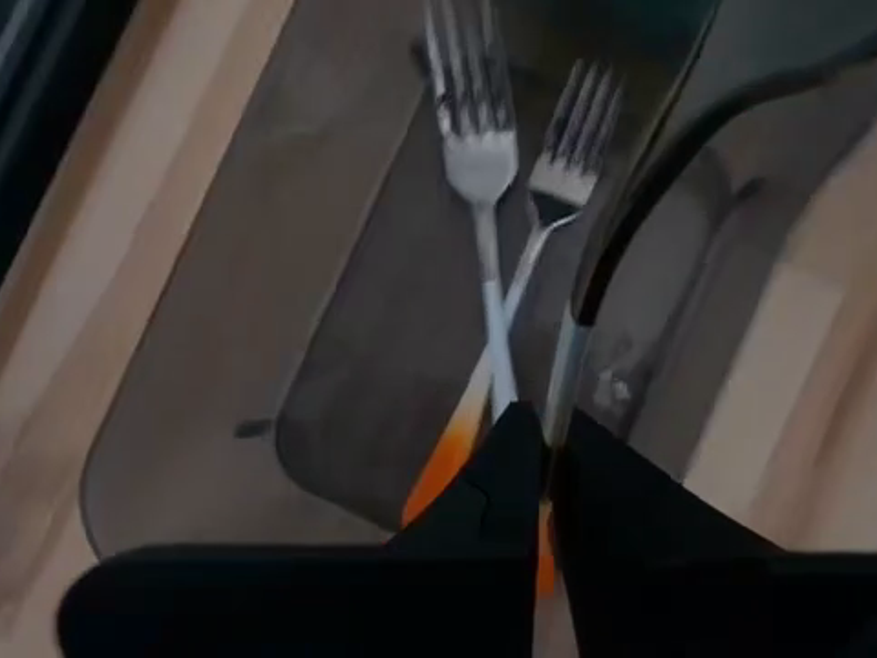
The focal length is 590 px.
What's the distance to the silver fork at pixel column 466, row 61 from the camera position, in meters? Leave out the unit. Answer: 0.215
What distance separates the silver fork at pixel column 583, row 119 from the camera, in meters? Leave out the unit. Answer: 0.214
